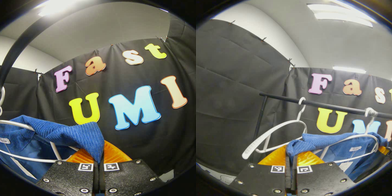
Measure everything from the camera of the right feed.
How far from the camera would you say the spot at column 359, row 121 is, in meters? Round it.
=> 0.72 m
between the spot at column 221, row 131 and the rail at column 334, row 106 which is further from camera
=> the spot at column 221, row 131
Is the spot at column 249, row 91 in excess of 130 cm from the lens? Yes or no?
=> no
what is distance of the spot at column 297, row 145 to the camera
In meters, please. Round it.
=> 0.11 m
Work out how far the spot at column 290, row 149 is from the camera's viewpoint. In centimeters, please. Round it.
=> 10 cm
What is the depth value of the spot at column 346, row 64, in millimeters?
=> 2248 mm
